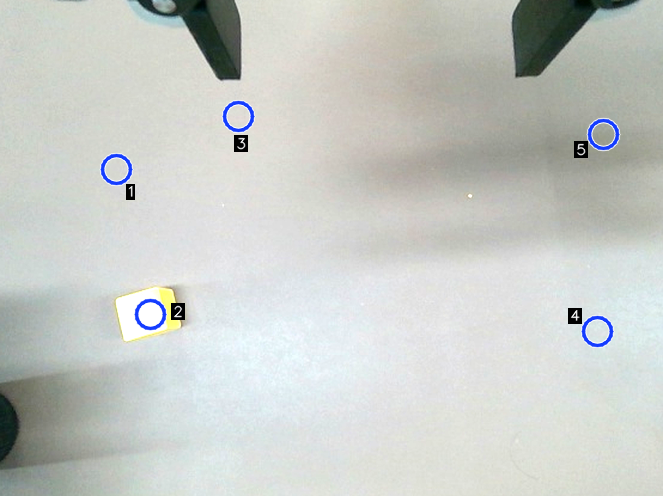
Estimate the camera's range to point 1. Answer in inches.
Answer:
23.3
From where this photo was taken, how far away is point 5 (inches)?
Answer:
23.3
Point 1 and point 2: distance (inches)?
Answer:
7.9
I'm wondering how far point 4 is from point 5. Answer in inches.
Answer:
10.1
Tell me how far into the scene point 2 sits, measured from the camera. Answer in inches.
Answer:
20.6
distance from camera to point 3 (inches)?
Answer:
23.6
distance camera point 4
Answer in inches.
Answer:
22.1
